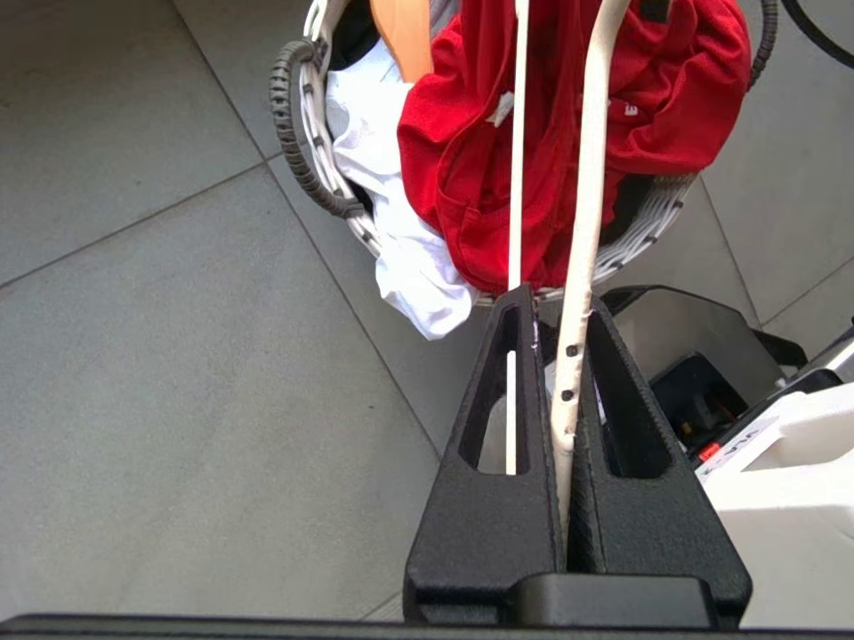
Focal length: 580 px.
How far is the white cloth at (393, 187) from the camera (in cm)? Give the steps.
Real size ≈ 23.7 cm
Edges: (354, 64), (441, 337)
Size in the image = √((441 - 354)² + (337 - 64)²) = 287 px
Depth = focal length × real size / size in the image = 580 × 23.7 / 287 = 47.9 cm
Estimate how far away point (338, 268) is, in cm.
77.8
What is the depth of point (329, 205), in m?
0.42
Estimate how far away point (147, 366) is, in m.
0.71
